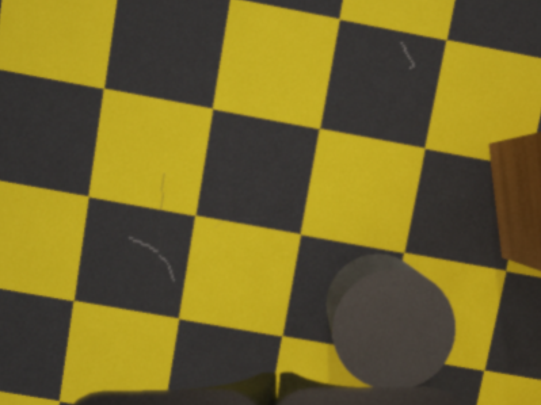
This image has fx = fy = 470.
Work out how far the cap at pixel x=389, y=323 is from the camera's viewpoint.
I'd say 10.6 centimetres.
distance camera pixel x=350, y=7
12.8 centimetres from the camera.
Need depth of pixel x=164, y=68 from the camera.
The depth is 13.2 centimetres.
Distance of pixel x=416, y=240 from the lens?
Around 12.9 centimetres.
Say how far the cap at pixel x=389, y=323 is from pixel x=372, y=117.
Close to 5.6 centimetres.
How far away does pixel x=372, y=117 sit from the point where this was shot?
Pixel x=372, y=117 sits about 12.9 centimetres away.
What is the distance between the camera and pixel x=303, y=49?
Roughly 12.9 centimetres.
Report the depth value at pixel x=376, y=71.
About 12.8 centimetres from the camera.
